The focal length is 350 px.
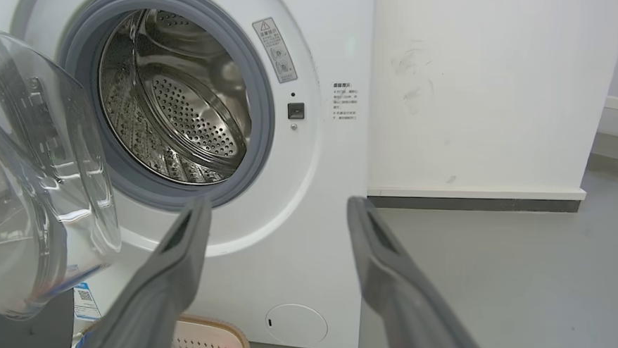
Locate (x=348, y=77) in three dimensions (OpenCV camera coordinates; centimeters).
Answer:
(4.6, -11.7, 43.2)

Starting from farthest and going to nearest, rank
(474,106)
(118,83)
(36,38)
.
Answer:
(474,106) > (118,83) > (36,38)

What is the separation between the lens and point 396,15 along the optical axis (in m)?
0.933

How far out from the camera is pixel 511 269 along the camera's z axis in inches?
34.86

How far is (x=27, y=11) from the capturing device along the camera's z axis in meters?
0.452

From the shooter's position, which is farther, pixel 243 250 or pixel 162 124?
pixel 162 124

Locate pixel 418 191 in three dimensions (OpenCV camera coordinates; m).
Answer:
(0.338, 0.056, 1.127)

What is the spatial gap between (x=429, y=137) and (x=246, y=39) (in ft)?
2.465

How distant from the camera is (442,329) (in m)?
0.067

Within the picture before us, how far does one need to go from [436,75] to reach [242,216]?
70.8 cm

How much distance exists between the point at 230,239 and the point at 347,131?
269mm

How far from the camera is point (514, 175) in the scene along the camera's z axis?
107.8 cm

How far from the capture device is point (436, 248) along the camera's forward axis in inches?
38.20

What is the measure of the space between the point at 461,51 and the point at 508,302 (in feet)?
2.053

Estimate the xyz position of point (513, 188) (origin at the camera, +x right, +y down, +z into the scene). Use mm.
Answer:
(606, 43, 1095)

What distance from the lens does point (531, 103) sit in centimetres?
99.2

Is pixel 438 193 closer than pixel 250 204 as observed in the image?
No

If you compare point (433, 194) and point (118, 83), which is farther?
point (433, 194)

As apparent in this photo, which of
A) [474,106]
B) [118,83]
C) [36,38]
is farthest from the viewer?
[474,106]

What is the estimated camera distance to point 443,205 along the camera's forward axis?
1137 mm

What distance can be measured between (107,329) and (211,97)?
33.63 inches

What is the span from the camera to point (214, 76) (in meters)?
0.843

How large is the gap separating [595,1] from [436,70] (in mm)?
374
